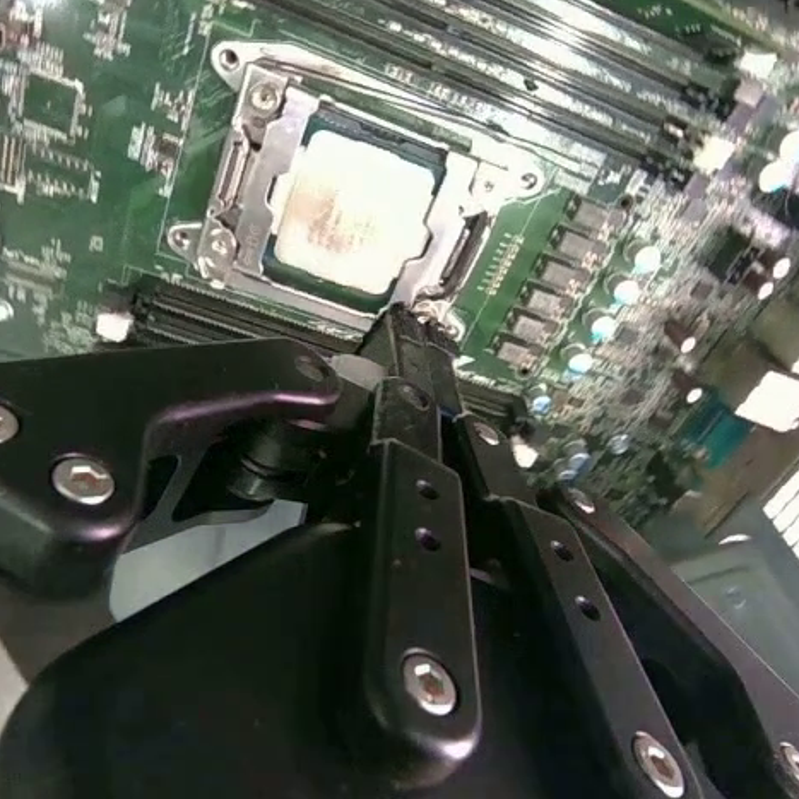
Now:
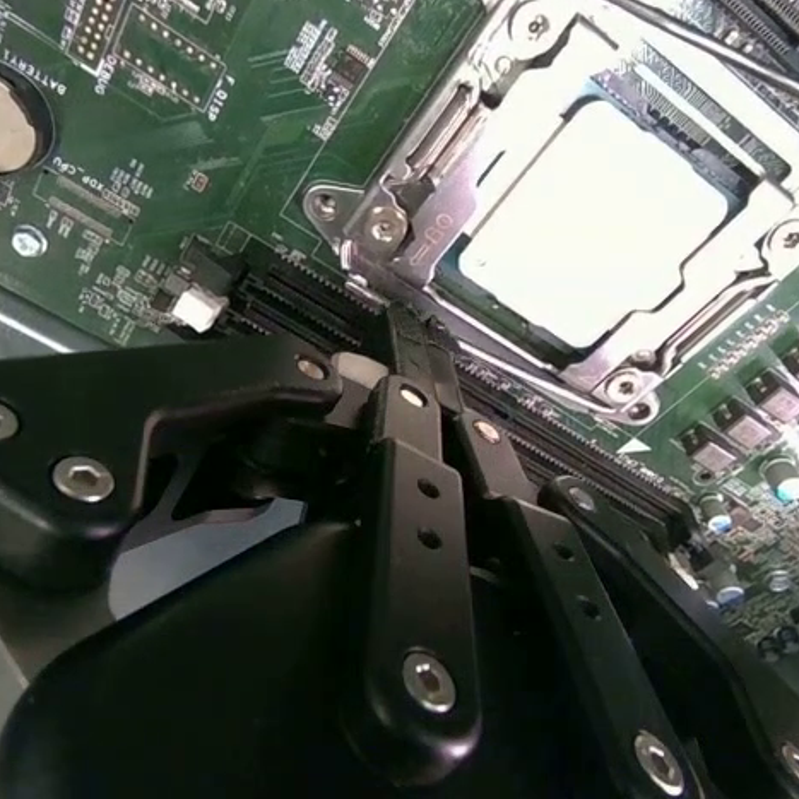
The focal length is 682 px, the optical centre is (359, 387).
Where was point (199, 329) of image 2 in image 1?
[118, 340]
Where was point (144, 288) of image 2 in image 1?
[83, 324]
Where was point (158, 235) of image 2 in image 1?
[82, 285]
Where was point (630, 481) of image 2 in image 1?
[469, 388]
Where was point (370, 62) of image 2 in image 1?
[179, 142]
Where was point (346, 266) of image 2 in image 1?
[205, 275]
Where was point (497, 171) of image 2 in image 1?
[276, 190]
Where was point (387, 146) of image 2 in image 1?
[208, 191]
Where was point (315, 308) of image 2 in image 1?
[197, 310]
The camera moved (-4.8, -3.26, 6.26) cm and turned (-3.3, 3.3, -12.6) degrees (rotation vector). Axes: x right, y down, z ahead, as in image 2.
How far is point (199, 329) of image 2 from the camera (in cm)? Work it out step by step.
Match in image 1: (118, 340)
Lens distortion: small
Without the rotation = (118, 340) rotated by (3.3, -3.3, 12.6) degrees = (92, 242)
Parallax in x = 92 - 199 = -107 px
Pixels from centre = 92 - 359 = -267 px
Depth = (focal length · move right - pixels from centre · move ahead) / parallax = (682 · (-4.8) - (-267) · 6.26) / (-107) = (-3273.6 - (-1671.42)) / (-107) = -1602.18 / (-107) = 15.0 cm
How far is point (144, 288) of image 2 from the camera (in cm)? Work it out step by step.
Match in image 1: (83, 324)
Lens distortion: small
Without the rotation = (83, 324) rotated by (3.3, -3.3, 12.6) degrees = (59, 217)
Parallax in x = 59 - 144 = -85 px
Pixels from centre = 59 - 359 = -300 px
Depth = (focal length · move right - pixels from centre · move ahead) / parallax = (682 · (-4.8) - (-300) · 6.26) / (-85) = (-3273.6 - (-1878)) / (-85) = -1395.6 / (-85) = 16.4 cm
